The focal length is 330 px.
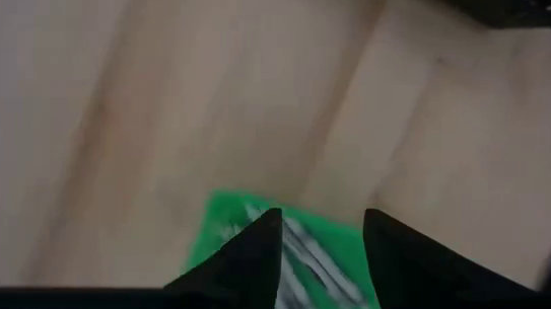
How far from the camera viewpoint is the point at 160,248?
0.21m

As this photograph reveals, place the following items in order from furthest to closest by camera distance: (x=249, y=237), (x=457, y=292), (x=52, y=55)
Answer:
(x=52, y=55), (x=249, y=237), (x=457, y=292)

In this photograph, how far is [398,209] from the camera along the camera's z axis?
0.22 metres

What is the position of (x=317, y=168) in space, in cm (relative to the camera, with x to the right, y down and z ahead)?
(2.7, 0.9, 21.2)

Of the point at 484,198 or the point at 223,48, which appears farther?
the point at 484,198

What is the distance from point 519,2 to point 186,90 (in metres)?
0.18

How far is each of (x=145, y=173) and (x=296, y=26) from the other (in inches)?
5.07

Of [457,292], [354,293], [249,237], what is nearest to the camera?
[457,292]

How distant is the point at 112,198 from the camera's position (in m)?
0.20

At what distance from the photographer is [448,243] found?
0.735ft

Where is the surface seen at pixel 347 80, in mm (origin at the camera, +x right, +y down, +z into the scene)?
(46, -47, 208)

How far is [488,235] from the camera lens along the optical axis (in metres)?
0.23

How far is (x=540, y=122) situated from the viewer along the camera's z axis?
22.0 cm

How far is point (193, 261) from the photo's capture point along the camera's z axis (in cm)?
21.2

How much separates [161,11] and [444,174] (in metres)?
0.21

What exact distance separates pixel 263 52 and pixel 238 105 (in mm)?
36

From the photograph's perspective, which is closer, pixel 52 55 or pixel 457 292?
pixel 457 292

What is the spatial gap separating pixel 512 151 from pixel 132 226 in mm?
261

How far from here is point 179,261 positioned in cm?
21.1

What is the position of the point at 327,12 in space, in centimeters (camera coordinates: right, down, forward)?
(3.2, -8.7, 20.3)

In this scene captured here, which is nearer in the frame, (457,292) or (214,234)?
(457,292)

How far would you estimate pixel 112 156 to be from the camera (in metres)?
0.20

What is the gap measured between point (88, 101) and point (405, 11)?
20.0cm
